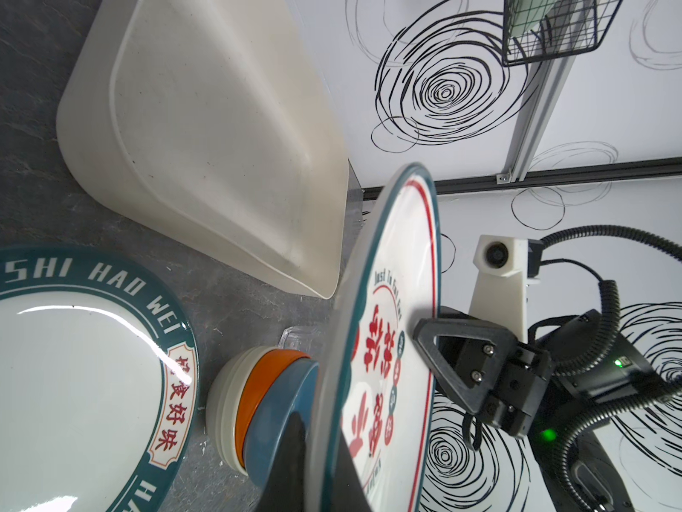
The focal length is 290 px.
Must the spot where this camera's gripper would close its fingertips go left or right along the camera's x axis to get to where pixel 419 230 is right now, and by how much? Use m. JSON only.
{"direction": "right", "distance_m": 0.056}

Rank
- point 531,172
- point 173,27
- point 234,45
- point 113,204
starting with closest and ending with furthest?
point 113,204
point 173,27
point 234,45
point 531,172

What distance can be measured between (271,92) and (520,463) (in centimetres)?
86.0

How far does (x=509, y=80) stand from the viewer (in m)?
0.592

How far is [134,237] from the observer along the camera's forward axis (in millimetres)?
218

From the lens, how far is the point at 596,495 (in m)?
0.267

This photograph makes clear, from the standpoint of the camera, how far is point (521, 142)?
71.7 cm

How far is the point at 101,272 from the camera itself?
167 millimetres

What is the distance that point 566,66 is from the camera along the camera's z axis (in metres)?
0.536

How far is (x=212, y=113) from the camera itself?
291 mm

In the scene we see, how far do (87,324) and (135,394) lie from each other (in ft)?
0.217

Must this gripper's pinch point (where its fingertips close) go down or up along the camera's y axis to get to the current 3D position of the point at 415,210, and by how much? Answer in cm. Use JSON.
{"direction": "up", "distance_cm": 7.5}

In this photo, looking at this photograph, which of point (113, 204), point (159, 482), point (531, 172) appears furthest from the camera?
point (531, 172)

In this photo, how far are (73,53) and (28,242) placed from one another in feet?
0.404

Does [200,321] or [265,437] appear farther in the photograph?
[200,321]

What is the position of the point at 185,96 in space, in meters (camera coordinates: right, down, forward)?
(-0.148, -0.141, 0.258)

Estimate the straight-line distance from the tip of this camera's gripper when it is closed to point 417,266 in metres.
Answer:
0.126

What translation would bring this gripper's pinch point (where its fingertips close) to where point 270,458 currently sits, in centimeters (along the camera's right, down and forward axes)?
(-4.7, 10.0, 13.0)

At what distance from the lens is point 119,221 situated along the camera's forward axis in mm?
206

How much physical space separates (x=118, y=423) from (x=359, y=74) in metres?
0.641

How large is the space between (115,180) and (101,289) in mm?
68

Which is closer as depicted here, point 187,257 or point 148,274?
point 148,274

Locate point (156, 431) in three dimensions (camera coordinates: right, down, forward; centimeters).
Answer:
(-14.5, 12.9, 20.9)

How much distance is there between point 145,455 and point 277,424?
0.330ft

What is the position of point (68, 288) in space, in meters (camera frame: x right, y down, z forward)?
(-0.163, 0.018, 0.155)

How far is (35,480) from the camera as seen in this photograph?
146 millimetres

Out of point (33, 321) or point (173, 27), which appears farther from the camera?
point (173, 27)
